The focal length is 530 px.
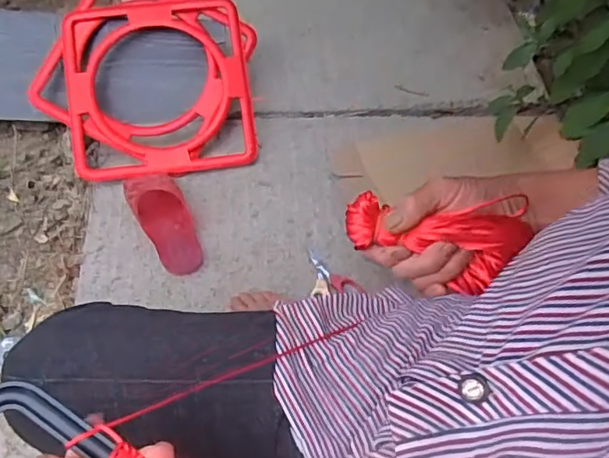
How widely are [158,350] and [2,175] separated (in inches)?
28.98

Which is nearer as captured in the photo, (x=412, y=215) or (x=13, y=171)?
(x=412, y=215)

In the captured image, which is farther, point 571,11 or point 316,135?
point 316,135

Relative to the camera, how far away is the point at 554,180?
473 millimetres

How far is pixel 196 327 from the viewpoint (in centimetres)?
41.5

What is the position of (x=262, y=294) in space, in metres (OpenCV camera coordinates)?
(-0.066, 0.101, 0.806)

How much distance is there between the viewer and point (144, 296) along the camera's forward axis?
82.5 centimetres

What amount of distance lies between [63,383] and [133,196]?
520mm

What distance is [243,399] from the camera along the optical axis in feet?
1.193

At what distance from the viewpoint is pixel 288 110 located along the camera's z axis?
3.486 ft

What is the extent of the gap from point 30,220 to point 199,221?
30.3 cm

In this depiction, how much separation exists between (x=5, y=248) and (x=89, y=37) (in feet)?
1.327

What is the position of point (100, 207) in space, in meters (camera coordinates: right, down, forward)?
(-0.363, -0.038, 0.911)

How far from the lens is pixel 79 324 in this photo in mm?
432

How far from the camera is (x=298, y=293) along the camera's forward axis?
0.850 meters

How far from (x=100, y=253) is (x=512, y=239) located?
654 mm

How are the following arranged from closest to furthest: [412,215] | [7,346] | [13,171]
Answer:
[412,215]
[7,346]
[13,171]

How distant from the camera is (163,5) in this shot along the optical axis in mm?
1001

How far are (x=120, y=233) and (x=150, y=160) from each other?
0.498ft

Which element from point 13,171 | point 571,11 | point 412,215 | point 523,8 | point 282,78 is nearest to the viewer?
point 412,215

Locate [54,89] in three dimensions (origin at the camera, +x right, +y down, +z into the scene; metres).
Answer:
(-0.474, -0.262, 0.978)

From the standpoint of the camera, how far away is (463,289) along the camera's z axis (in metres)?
0.462

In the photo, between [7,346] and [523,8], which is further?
[523,8]
